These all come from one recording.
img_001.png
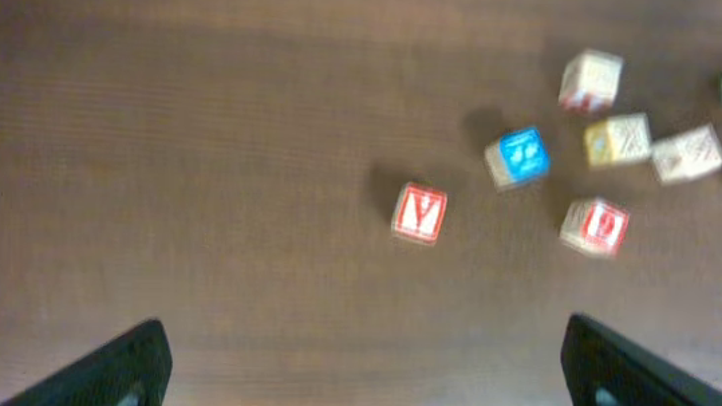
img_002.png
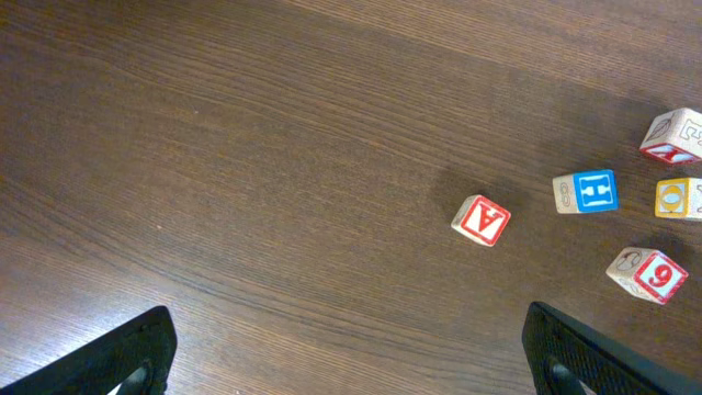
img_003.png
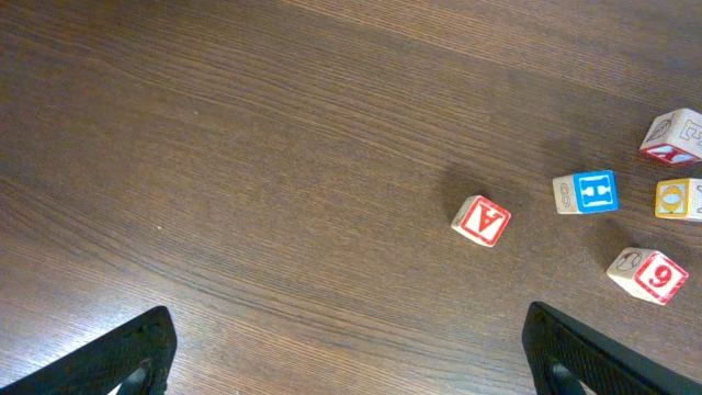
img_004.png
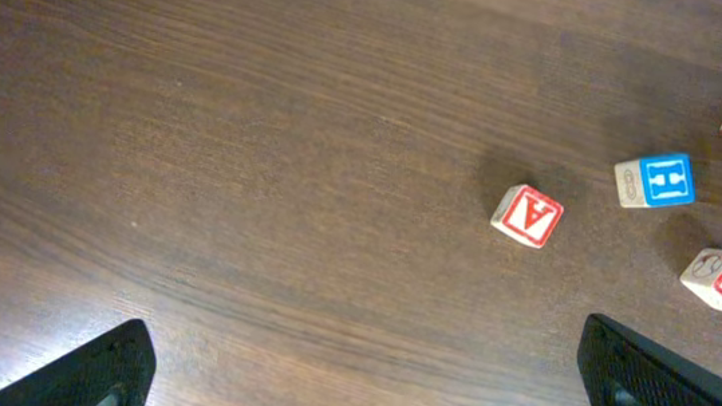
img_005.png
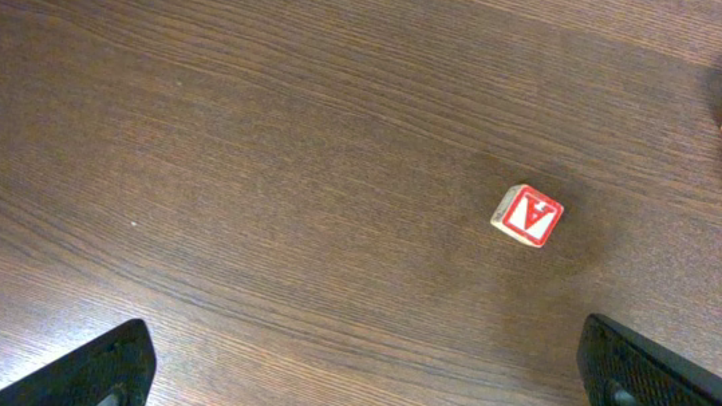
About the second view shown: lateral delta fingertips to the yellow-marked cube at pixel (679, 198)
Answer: It's 253 millimeters right.
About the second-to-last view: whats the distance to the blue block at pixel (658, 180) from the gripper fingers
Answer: 252 millimeters away.
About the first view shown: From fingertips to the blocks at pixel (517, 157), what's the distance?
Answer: The fingertips are 246 millimeters from the blocks at pixel (517, 157).
